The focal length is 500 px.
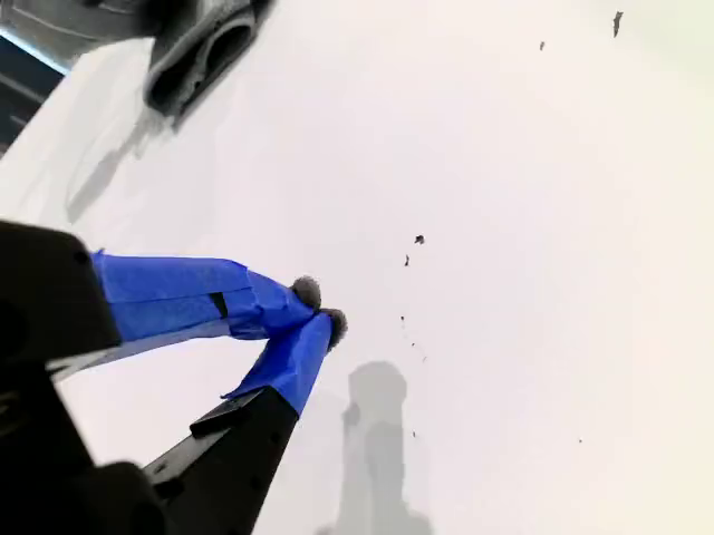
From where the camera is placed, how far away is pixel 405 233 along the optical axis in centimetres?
17.8

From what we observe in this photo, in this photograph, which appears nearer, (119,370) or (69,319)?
(69,319)

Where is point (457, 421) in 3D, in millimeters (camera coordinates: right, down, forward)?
(27, 43, 139)

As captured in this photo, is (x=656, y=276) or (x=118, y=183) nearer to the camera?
(x=656, y=276)

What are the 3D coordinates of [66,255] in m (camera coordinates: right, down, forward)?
(-0.041, -0.002, 0.070)

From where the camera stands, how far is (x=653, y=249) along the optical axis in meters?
0.126

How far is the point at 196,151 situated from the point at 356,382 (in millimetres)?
200

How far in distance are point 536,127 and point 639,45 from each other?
36 millimetres

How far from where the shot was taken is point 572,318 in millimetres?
131

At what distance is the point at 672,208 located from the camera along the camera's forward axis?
12.7cm

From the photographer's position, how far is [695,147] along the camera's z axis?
0.129 meters

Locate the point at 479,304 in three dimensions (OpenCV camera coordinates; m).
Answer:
(0.035, 0.011, 0.149)

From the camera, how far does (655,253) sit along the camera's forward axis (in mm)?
125

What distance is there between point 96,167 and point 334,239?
29.9 cm

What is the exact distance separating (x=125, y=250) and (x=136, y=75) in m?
0.208

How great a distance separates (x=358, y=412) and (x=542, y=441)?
2.28 inches

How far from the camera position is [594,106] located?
15.1 centimetres

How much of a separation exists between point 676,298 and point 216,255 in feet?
0.634

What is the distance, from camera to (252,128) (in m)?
0.272

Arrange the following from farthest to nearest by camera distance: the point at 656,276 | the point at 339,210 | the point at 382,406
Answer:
the point at 339,210 > the point at 382,406 > the point at 656,276

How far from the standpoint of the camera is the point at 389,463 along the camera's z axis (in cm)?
14.7

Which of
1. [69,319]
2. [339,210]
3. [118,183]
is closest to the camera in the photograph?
[69,319]
